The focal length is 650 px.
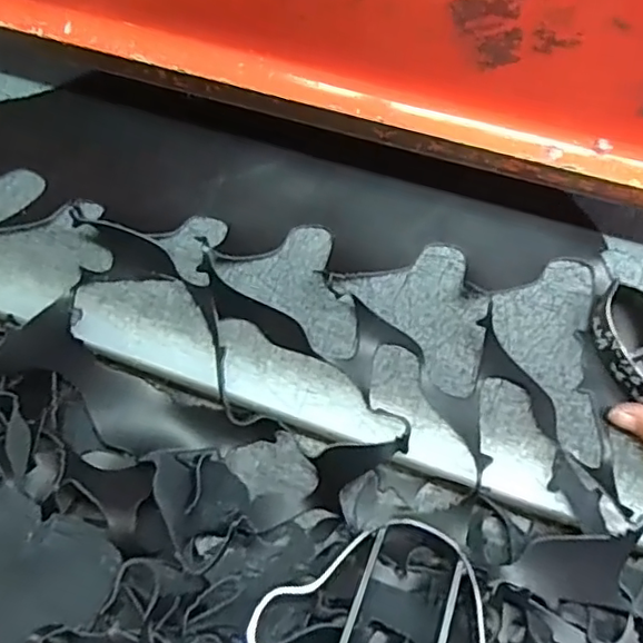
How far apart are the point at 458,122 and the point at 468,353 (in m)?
0.149

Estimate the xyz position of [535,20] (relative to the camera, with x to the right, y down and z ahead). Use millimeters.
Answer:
(113, -158, 320)

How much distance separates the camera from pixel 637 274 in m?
0.441

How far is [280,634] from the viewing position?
396 mm

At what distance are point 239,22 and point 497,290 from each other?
0.251m

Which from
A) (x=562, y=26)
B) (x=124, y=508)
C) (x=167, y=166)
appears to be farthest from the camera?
(x=167, y=166)

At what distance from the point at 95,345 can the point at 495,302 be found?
269 millimetres

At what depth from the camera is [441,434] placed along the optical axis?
0.412 m

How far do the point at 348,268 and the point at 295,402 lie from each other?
0.316 ft

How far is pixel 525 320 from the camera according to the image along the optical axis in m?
0.435

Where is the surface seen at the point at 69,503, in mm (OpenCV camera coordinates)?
(-156, 109, 424)

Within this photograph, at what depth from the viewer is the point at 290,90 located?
41.7 centimetres

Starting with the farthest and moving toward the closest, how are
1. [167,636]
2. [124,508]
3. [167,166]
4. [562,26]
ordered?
[167,166] > [124,508] > [167,636] > [562,26]

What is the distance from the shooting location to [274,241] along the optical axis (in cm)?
45.9

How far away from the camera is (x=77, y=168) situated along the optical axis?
1.558ft

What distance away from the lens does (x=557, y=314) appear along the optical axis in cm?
43.6

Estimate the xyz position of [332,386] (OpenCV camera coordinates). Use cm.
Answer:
(0.7, 3.9, 42.7)

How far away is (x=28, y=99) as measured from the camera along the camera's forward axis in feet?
1.628

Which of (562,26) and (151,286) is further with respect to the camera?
(151,286)

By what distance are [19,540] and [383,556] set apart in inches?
8.13

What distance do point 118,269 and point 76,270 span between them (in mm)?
29

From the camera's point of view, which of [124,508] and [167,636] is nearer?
[167,636]

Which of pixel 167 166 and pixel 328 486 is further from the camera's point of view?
pixel 167 166
